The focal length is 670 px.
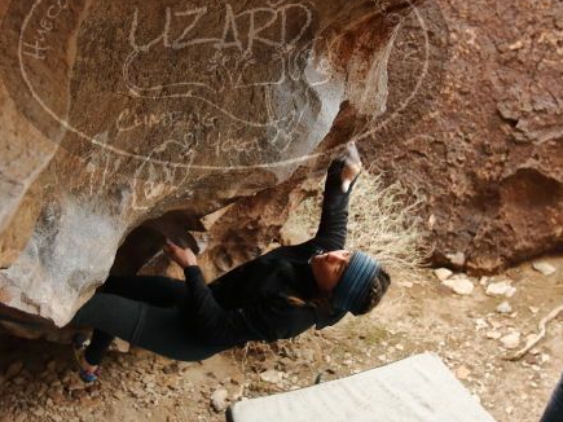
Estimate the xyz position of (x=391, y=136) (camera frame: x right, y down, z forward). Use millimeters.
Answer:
(756, -518, 4706)

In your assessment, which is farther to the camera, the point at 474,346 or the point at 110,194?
the point at 474,346

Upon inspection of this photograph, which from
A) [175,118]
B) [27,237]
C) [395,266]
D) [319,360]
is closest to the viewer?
[27,237]

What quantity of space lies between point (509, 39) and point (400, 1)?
2.26m

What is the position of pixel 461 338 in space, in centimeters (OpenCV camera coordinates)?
(106, 75, 410)

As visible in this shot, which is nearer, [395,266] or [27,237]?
[27,237]

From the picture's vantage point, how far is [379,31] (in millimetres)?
2923

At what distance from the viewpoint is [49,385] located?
302cm

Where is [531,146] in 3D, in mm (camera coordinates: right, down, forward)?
(1629, -424, 4536)

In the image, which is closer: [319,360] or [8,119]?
[8,119]

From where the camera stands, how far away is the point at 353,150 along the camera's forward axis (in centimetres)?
294

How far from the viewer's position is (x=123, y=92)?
1873 mm

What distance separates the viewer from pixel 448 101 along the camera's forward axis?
4.61 meters

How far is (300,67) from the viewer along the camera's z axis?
2507 mm

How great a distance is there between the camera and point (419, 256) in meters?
4.52

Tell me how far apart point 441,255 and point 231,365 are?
180 cm

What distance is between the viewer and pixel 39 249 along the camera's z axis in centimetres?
193

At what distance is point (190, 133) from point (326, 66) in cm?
75

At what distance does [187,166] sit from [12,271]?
73 centimetres

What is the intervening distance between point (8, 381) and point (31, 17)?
87.0 inches

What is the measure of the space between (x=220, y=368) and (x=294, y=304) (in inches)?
51.9

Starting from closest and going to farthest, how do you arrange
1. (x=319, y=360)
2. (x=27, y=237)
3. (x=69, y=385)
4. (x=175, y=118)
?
(x=27, y=237), (x=175, y=118), (x=69, y=385), (x=319, y=360)

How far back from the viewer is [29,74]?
133 centimetres
